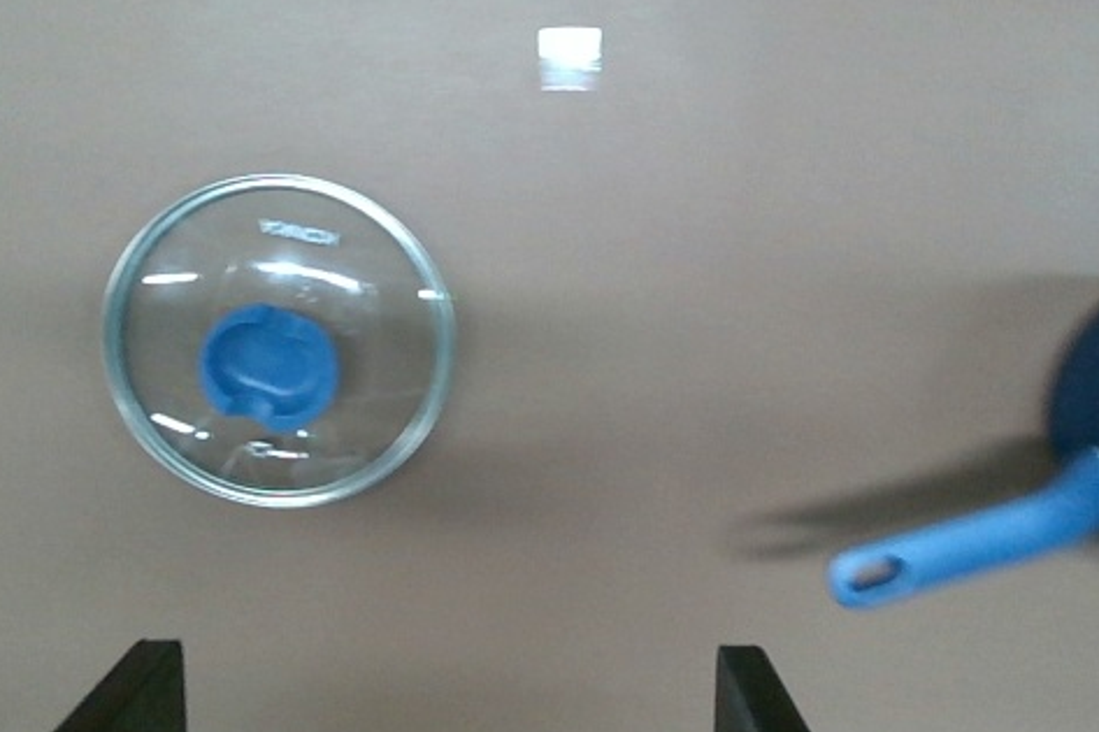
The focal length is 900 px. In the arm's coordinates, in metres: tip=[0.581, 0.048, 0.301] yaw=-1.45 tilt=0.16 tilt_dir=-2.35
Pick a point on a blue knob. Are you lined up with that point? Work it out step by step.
Blue knob: pixel (268, 363)
Going straight down, the gripper lands at: (430, 317)
Error right in the picture ~ -0.074 m
Error up in the picture ~ -0.006 m
Picture right, in the arm's axes = (cos(yaw), sin(yaw)) = (cos(-1.45), sin(-1.45)) = (0.121, -0.993)
Picture up, in the arm's axes = (-sin(yaw), cos(yaw)) = (0.993, 0.121)
Move = error right * picture right + error up * picture up = -0.074 * (0.121, -0.993) + (-0.006) * (0.993, 0.121) = (-0.015, 0.073) m
New position = tip + move = (0.581, 0.048) + (-0.015, 0.073) = (0.566, 0.121) m
Distance to move = sqrt((-0.015)**2 + 0.073**2) = 0.075 m
Lined up (within 0.02 m)? 0.075 >= 0.02, so no
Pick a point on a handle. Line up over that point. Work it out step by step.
Handle: pixel (1090, 496)
Going straight down, the gripper lands at: (430, 317)
Error right in the picture ~ 0.315 m
Error up in the picture ~ -0.087 m
Picture right, in the arm's axes = (cos(yaw), sin(yaw)) = (cos(-1.45), sin(-1.45)) = (0.121, -0.993)
Picture up, in the arm's axes = (-sin(yaw), cos(yaw)) = (0.993, 0.121)
Move = error right * picture right + error up * picture up = 0.315 * (0.121, -0.993) + (-0.087) * (0.993, 0.121) = (-0.048, -0.323) m
New position = tip + move = (0.581, 0.048) + (-0.048, -0.323) = (0.533, -0.275) m
Distance to move = sqrt((-0.048)**2 + (-0.323)**2) = 0.327 m
Lined up before the move (within 0.02 m)? 0.327 >= 0.02, so no
